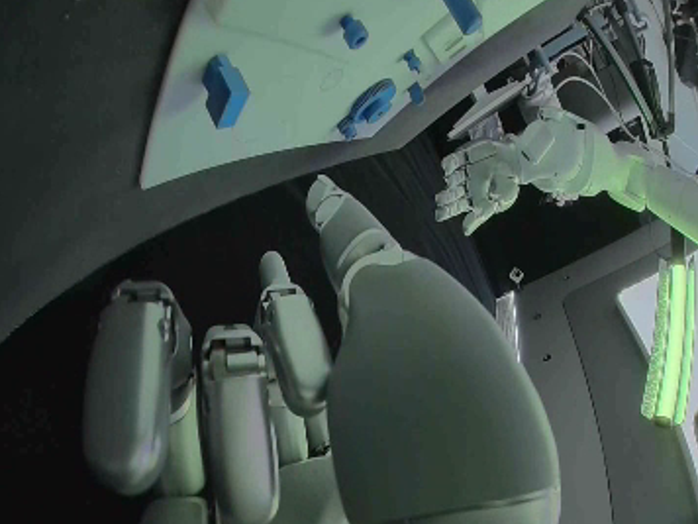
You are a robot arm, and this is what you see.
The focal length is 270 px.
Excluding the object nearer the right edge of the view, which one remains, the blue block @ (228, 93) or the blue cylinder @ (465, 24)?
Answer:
The blue block
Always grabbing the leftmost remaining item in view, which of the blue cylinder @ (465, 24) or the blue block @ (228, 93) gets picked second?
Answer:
The blue cylinder
